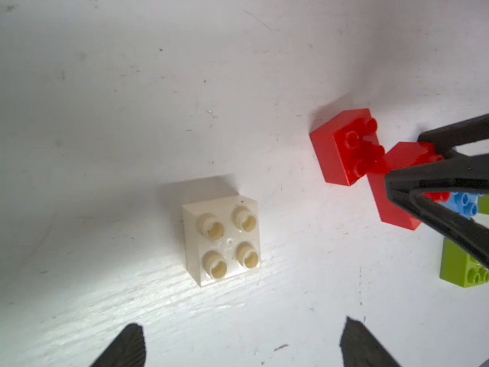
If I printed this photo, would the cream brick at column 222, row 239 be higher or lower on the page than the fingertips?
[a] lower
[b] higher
[b]
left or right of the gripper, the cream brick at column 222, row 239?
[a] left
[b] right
[a]
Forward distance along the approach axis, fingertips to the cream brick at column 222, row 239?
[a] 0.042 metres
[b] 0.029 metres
[a]
